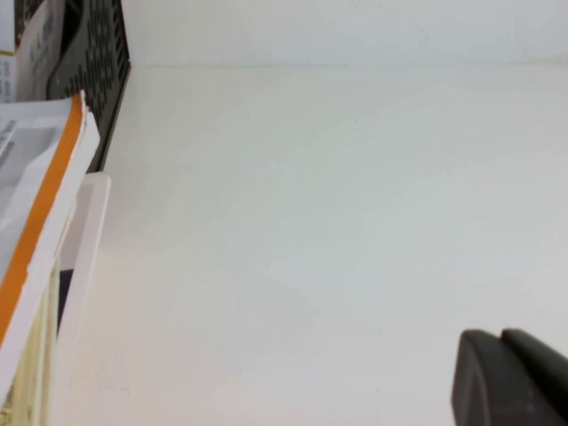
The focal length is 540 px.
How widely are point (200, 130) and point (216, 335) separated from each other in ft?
0.737

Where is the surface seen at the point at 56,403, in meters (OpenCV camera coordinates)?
(-0.101, 0.080, 0.243)

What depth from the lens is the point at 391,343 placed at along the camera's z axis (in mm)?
311

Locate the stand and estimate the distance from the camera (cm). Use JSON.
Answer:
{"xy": [98, 52], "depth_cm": 43.0}

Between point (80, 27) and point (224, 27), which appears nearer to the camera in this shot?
point (80, 27)

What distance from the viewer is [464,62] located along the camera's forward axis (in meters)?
0.599

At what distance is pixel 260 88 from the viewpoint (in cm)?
54.1

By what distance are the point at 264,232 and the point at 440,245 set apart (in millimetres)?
123

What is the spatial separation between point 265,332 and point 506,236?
0.193m

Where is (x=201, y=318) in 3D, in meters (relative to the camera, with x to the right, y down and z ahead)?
(-0.048, 0.055, 0.319)

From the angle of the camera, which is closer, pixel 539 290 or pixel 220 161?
pixel 539 290

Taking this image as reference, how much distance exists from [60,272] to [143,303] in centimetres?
5.9

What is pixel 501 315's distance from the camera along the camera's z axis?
1.088ft

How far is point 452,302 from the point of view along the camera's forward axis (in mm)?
338

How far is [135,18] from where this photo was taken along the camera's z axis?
0.543 meters

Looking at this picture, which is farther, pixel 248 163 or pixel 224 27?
pixel 224 27

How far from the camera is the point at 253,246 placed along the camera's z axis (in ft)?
1.204

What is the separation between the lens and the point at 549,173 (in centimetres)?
45.0
